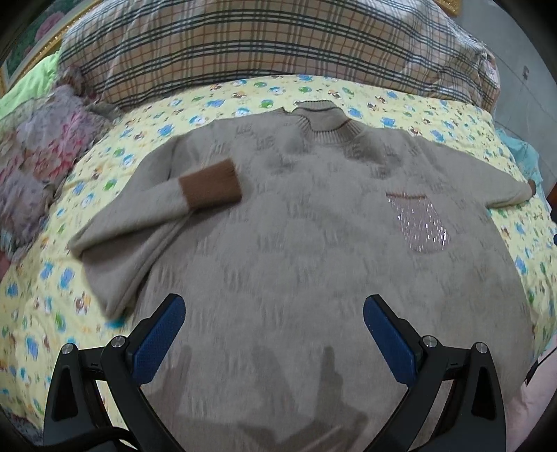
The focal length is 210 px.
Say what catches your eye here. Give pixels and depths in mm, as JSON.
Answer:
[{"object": "bed", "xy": [418, 111], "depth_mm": 377}, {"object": "sweater", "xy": [313, 250], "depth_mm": 201}]

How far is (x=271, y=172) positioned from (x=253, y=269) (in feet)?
0.415

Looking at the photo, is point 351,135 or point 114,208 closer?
point 114,208

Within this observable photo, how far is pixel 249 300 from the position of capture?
0.571 feet

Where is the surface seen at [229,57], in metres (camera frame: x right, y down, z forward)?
(-0.098, -0.388, 0.346)

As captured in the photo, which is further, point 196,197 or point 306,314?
point 196,197

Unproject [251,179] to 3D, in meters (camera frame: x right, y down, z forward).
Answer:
(-0.028, -0.066, 0.254)

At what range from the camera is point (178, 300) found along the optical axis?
0.331 ft

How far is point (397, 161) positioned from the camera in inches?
10.86

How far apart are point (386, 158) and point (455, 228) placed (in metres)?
0.143

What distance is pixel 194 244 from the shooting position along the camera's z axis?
0.204 metres

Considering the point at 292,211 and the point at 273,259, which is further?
the point at 292,211

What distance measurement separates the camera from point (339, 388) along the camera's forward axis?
12.7 centimetres

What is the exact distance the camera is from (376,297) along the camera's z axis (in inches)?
3.94

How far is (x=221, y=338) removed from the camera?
154 mm

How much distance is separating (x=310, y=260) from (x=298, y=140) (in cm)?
16.9

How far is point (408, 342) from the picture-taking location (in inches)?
2.49

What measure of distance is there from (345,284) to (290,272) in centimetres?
5.1
